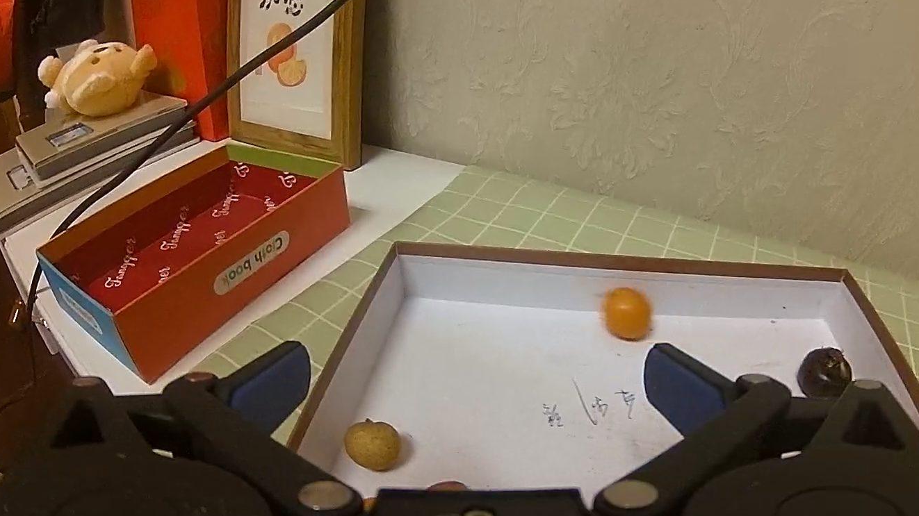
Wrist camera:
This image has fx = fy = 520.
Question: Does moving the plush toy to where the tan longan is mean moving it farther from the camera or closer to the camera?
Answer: closer

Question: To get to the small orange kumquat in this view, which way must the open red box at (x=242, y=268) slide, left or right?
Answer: right

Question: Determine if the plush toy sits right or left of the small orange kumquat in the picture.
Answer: left

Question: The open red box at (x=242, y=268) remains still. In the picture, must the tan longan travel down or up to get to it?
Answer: up

